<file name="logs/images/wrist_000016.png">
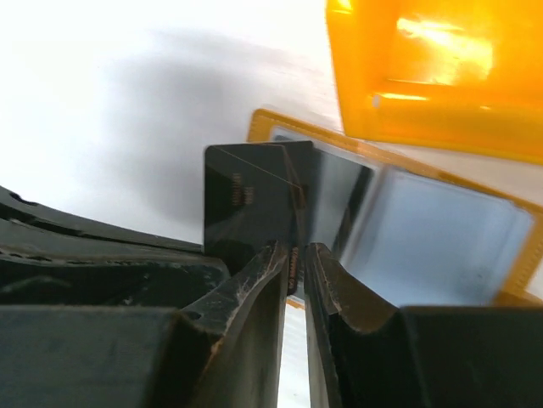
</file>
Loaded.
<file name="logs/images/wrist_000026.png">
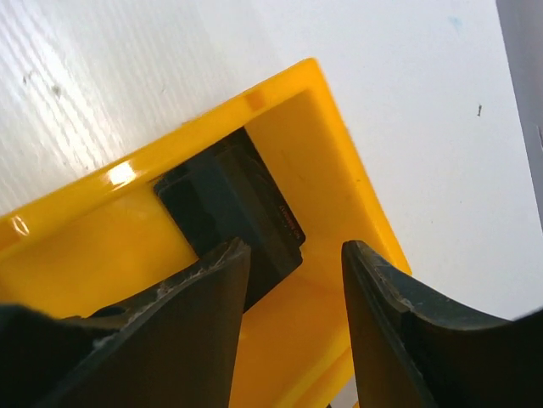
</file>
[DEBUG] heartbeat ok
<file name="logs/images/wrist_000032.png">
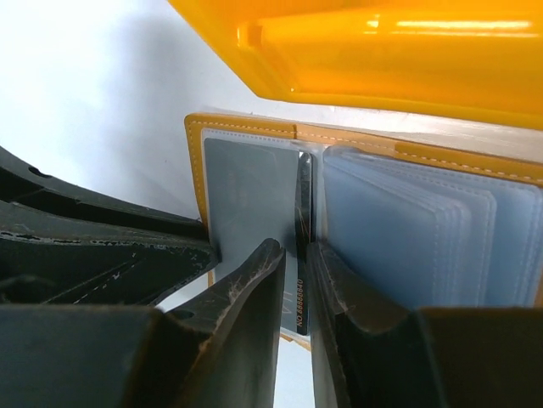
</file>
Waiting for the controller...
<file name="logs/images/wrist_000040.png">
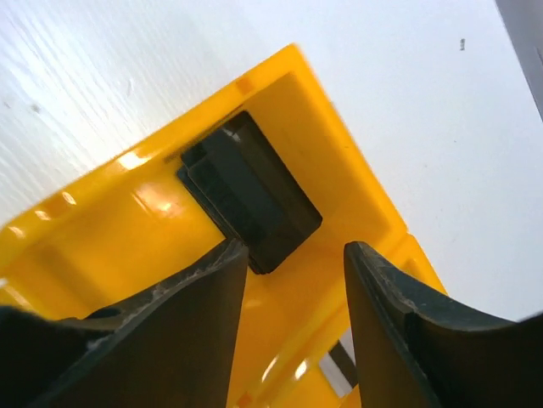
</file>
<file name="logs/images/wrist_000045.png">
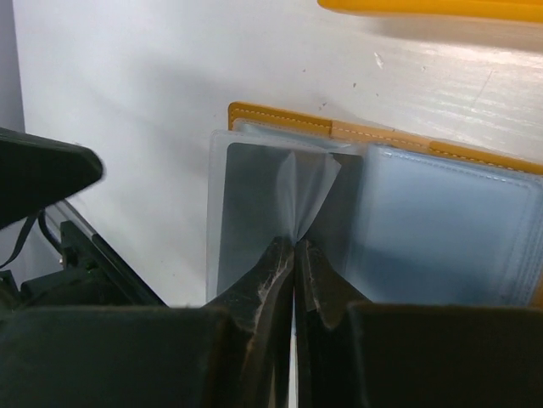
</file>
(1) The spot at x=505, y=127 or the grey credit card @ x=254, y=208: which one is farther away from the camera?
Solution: the grey credit card @ x=254, y=208
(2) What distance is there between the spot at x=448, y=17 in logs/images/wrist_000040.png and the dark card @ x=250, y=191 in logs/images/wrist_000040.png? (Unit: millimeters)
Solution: approximately 258 millimeters
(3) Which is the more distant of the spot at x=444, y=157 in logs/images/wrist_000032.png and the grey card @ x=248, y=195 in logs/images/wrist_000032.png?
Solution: the grey card @ x=248, y=195 in logs/images/wrist_000032.png
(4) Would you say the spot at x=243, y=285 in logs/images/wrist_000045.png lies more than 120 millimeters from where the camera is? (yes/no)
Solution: no
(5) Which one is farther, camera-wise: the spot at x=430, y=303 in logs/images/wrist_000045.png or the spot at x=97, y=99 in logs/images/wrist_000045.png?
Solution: the spot at x=97, y=99 in logs/images/wrist_000045.png
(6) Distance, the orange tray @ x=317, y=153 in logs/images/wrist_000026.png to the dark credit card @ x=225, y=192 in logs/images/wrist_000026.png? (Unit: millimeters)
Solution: approximately 63 millimeters
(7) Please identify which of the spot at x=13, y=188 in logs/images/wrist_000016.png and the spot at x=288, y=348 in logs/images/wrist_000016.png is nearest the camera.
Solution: the spot at x=288, y=348 in logs/images/wrist_000016.png
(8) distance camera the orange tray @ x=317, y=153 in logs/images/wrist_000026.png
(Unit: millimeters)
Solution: approximately 168 millimeters
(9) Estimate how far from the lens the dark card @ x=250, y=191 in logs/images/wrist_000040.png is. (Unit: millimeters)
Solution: approximately 236 millimeters
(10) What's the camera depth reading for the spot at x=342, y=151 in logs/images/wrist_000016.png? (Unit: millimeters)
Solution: approximately 187 millimeters
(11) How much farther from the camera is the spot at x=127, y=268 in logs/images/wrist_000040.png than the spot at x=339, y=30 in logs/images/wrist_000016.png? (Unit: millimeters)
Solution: 116 millimeters
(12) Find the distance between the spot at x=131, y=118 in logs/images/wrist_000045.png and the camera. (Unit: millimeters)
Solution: approximately 292 millimeters
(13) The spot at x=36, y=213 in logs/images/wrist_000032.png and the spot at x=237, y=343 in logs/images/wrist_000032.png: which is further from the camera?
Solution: the spot at x=36, y=213 in logs/images/wrist_000032.png
